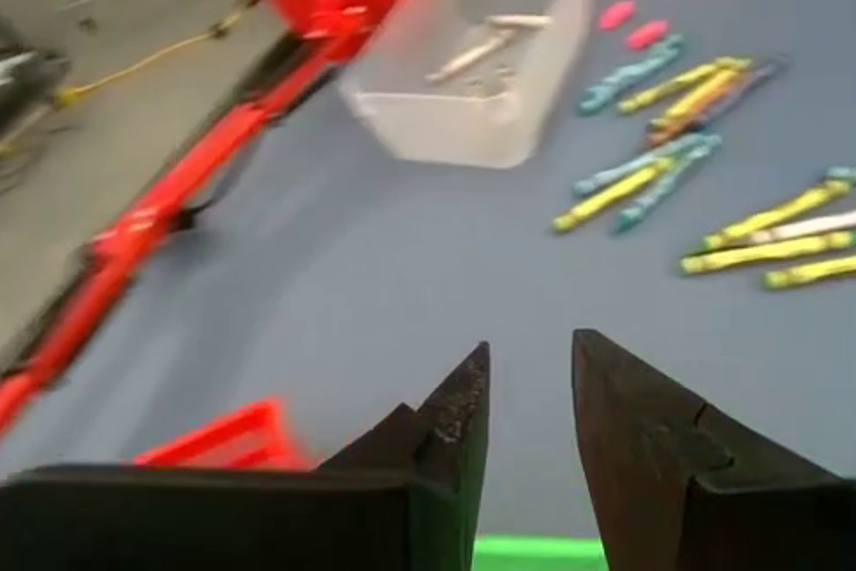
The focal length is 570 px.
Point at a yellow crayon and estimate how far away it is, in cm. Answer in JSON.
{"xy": [631, 184], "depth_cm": 34.1}
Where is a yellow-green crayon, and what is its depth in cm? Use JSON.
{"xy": [807, 245], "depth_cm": 28.6}
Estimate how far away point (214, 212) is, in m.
0.450
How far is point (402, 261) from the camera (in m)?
0.364
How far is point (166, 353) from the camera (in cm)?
37.4
